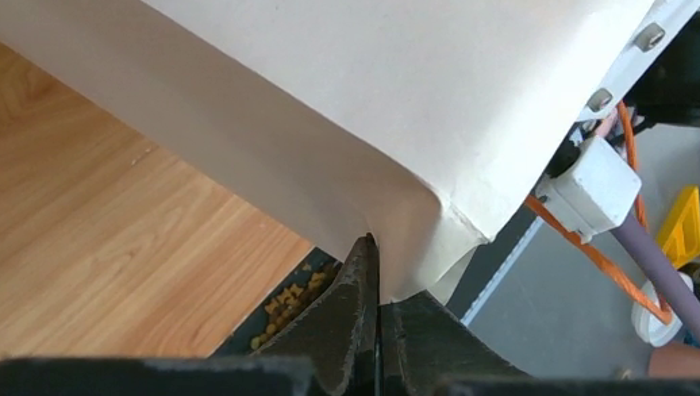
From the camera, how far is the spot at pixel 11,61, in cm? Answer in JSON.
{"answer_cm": 27.5}

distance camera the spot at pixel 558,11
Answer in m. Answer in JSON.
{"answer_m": 0.114}

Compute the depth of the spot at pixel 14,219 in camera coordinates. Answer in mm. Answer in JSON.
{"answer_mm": 285}

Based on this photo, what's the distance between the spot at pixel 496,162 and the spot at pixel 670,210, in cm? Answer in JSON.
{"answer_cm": 71.0}

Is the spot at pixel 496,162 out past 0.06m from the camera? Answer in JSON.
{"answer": true}

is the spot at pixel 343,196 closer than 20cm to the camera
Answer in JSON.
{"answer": true}

